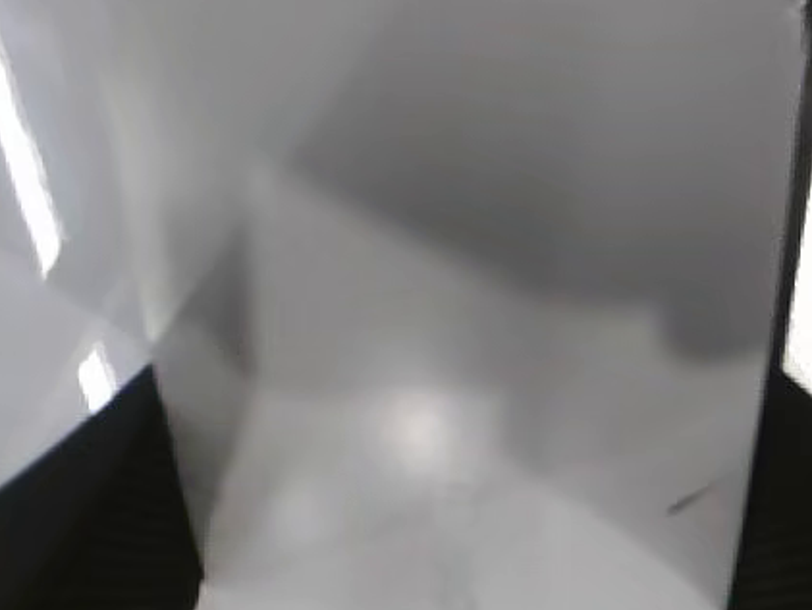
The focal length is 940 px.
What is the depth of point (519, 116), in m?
0.082
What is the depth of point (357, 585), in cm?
10.3
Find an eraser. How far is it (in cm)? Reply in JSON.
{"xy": [461, 124], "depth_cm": 8.2}
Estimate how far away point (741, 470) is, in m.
0.097
